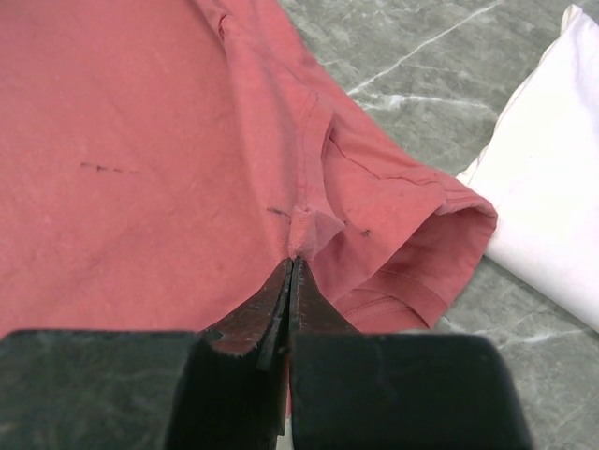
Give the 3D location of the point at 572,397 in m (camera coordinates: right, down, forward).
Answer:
(0.201, 0.132, 0.276)

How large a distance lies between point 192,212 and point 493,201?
0.761 feet

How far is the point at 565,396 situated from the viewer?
27.6 cm

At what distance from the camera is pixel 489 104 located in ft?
1.033

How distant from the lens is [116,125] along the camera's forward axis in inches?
12.06

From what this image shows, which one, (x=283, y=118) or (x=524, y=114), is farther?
(x=524, y=114)

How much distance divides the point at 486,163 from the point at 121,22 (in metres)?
0.332

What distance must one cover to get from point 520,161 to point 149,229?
29.1 cm

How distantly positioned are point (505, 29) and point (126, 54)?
0.337 meters

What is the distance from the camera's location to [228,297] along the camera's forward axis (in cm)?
28.2

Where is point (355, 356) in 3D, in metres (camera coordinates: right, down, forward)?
(0.004, 0.012, 0.033)

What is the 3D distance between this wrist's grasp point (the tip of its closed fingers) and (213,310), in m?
0.155

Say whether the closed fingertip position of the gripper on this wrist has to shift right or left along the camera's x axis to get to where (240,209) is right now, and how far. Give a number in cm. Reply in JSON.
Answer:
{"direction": "left", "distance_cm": 4.8}

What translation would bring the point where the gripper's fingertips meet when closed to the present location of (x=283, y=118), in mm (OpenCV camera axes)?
(-11, -90, 103)

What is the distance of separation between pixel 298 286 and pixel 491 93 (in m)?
0.293

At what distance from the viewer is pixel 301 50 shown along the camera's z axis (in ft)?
0.987

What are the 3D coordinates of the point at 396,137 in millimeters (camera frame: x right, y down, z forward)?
(75, -72, 309)

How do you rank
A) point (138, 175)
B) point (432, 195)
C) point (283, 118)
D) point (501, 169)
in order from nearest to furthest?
1. point (432, 195)
2. point (283, 118)
3. point (501, 169)
4. point (138, 175)

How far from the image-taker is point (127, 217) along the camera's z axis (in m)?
0.293

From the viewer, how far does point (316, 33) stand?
0.325 m

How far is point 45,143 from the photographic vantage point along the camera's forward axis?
0.303 metres

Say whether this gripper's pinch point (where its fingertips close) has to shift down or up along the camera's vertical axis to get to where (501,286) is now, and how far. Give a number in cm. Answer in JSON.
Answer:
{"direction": "down", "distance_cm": 3.1}

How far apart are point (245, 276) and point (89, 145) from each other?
171 millimetres

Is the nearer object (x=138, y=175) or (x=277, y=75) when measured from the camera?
(x=277, y=75)

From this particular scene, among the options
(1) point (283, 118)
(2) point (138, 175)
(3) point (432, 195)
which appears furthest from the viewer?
(2) point (138, 175)

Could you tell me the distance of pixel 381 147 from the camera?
272 millimetres

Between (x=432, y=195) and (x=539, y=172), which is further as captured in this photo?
(x=539, y=172)
